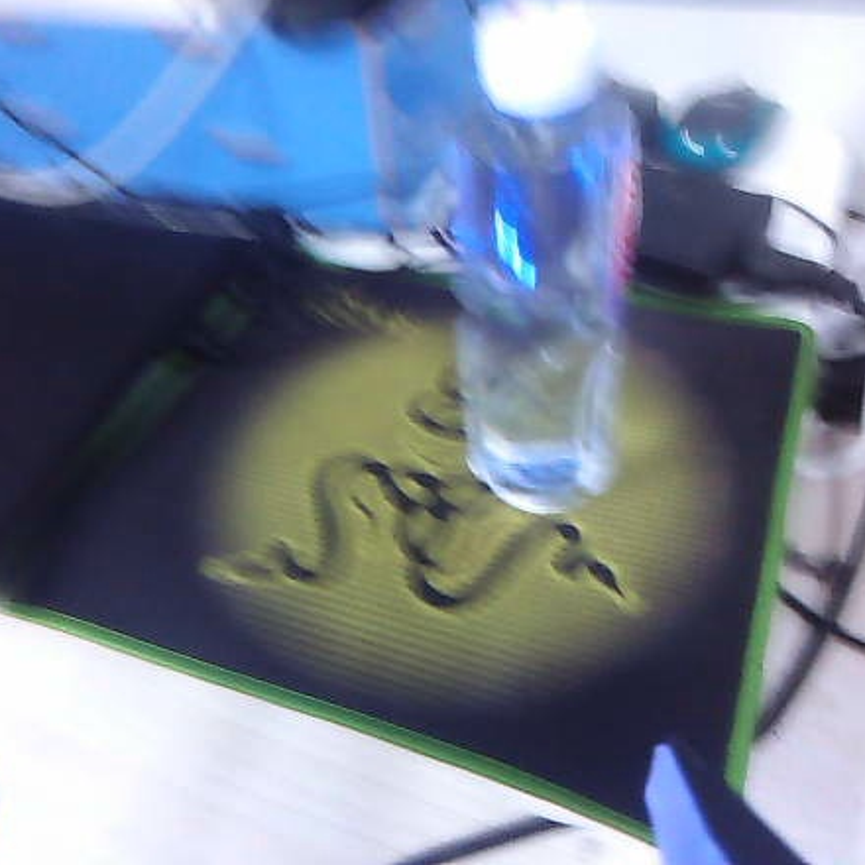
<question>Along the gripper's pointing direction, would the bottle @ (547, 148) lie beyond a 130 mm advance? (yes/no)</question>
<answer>Yes.</answer>
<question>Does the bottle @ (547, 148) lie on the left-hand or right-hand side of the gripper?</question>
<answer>Right.</answer>
